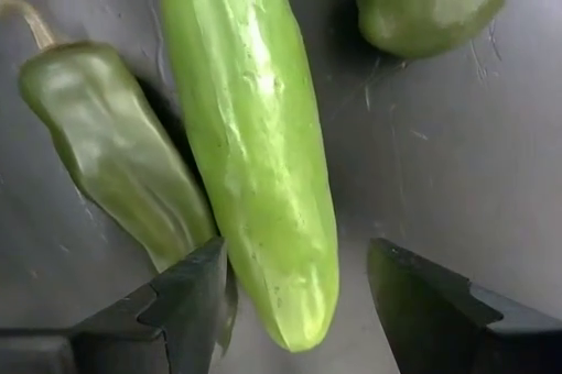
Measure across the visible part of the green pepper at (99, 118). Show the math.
True size: about 3.5 cm
Endpoints: (54, 147), (142, 93)
Size in the image = sqrt((142 - 54)^2 + (147 - 93)^2) = 103 px
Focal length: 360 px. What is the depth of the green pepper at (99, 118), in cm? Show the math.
Distance from the camera = focal length * true size / size in the image = 360 * 3.5 / 103 = 12.2 cm
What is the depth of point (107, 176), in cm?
12.5
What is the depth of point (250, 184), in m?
0.126
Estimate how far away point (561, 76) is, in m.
0.176
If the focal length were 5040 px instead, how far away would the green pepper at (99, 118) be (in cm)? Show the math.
Distance from the camera = focal length * true size / size in the image = 5040 * 3.5 / 103 = 171.3 cm
